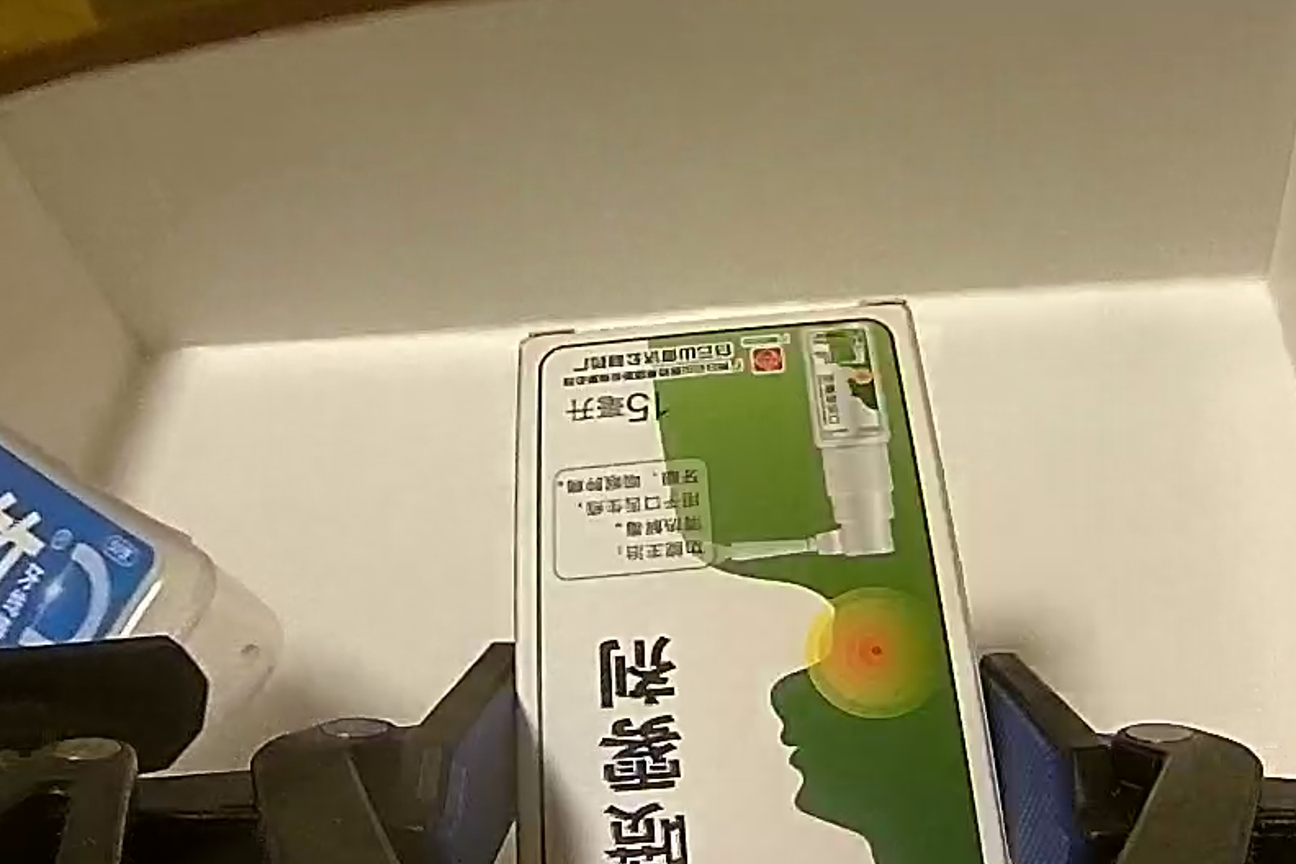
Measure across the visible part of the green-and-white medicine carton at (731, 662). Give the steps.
Real span ≈ 5.0 cm
Endpoints: (517, 671), (971, 654)
Span in the image = √((971 − 517)² + (671 − 654)²) = 454 px
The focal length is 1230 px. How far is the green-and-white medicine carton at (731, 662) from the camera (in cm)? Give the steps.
Depth = focal length × real span ÷ span in the image = 1230 × 5.0 ÷ 454 = 13.5 cm
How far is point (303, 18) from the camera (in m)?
0.264
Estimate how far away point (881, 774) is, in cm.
12.2
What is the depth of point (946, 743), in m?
0.123
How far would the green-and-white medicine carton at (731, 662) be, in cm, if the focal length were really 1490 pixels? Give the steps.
Depth = focal length × real span ÷ span in the image = 1490 × 5.0 ÷ 454 = 16.4 cm
